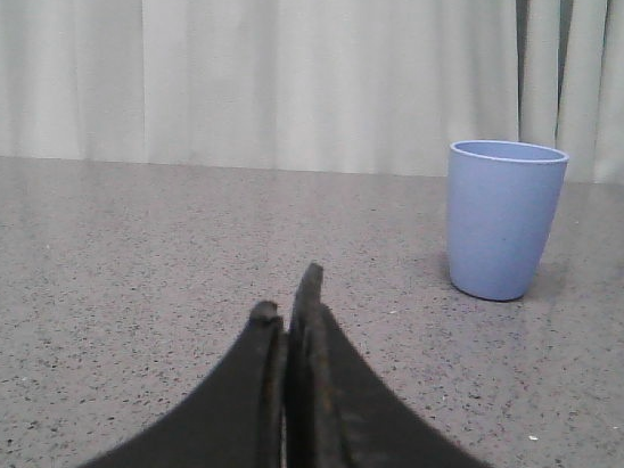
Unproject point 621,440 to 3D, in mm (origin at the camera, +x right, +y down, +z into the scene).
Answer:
(145, 97, 272)

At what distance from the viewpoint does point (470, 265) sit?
407 mm

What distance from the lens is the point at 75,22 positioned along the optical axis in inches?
28.18

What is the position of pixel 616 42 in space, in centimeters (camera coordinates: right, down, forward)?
(40.3, -25.4, 74.9)

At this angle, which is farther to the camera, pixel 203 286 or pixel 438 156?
pixel 438 156

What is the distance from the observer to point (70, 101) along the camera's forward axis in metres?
0.75

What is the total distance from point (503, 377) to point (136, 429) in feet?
0.65

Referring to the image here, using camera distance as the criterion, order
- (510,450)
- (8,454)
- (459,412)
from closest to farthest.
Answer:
(8,454), (510,450), (459,412)

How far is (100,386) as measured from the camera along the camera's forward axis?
0.29 metres

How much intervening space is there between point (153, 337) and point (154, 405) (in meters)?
0.07

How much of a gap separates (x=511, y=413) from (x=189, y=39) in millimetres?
615

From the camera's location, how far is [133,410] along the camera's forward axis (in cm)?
27.0

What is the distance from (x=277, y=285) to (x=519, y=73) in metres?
0.52

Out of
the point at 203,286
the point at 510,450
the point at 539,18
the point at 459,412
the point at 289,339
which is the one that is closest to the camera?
the point at 289,339

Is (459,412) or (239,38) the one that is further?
(239,38)

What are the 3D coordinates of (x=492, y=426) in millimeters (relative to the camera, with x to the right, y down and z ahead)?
(87, 92, 276)

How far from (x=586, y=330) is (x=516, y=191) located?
0.10m

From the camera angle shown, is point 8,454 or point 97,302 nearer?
point 8,454

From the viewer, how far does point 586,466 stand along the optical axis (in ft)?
0.83

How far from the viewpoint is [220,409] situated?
0.08 m

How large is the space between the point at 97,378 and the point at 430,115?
0.60m

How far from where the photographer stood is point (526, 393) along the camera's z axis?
30.4 cm

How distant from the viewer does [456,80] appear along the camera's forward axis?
751mm
